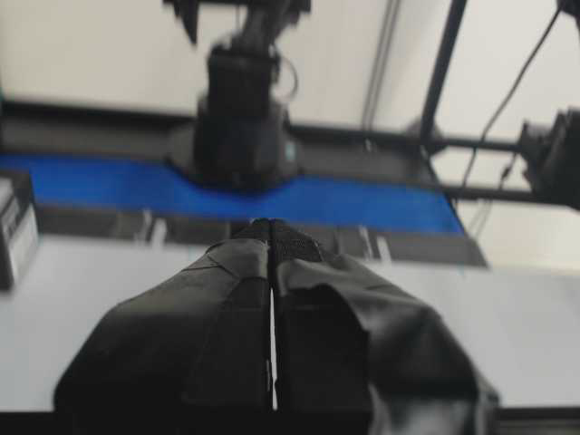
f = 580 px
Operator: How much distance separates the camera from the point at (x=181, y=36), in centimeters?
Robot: It's roughly 145.0 centimeters from the lens.
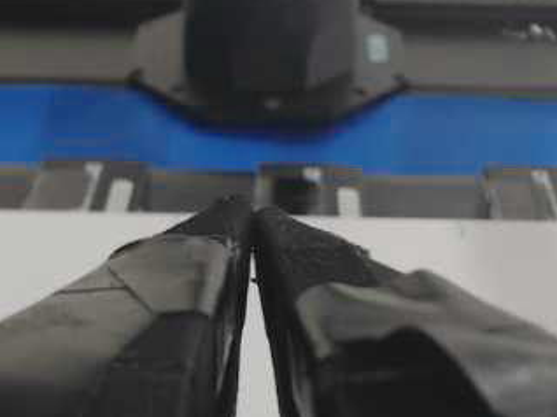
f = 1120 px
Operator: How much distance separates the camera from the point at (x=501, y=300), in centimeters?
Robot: It's roughly 34.2 centimeters from the lens.
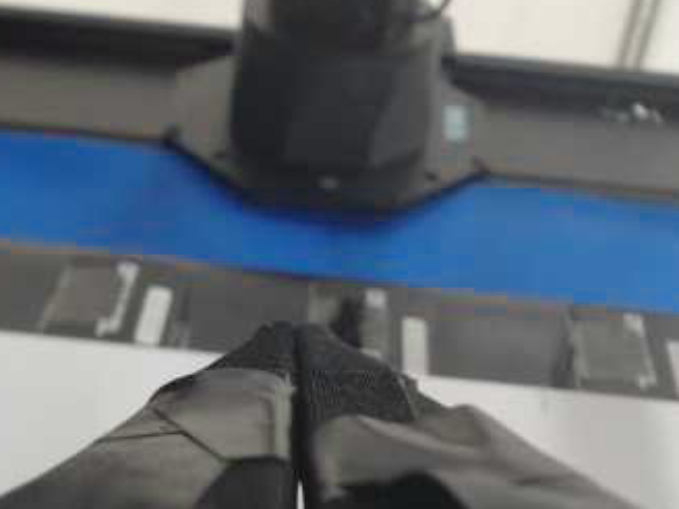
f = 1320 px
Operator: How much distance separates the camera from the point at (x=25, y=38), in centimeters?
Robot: It's roughly 93.2 centimeters from the lens.
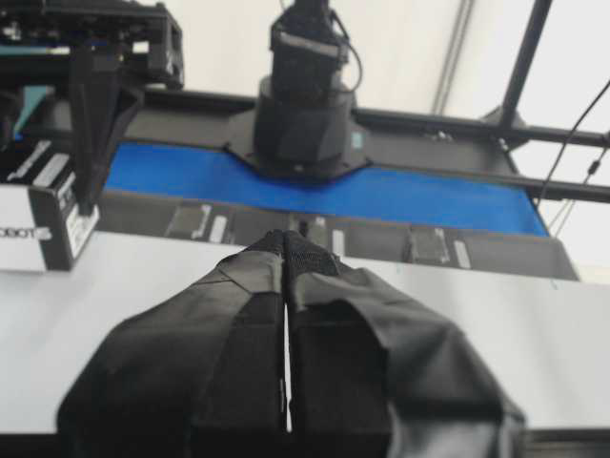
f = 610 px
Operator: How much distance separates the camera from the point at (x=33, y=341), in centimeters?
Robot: It's roughly 31.4 centimeters from the lens.
